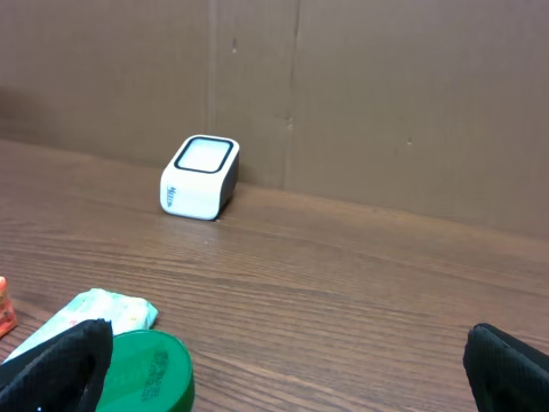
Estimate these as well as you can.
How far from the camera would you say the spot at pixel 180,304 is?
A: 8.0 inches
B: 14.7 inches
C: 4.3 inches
B
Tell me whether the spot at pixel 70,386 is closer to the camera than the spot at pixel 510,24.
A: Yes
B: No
A
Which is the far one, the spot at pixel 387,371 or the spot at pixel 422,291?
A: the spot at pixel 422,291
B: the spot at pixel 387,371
A
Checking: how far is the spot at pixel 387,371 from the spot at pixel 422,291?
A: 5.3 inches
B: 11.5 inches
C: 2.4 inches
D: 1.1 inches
A
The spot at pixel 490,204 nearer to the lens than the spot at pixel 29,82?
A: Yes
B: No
A
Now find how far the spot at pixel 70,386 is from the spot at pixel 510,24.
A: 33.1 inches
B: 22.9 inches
B
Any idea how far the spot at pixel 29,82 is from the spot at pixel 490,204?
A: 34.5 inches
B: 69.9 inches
A
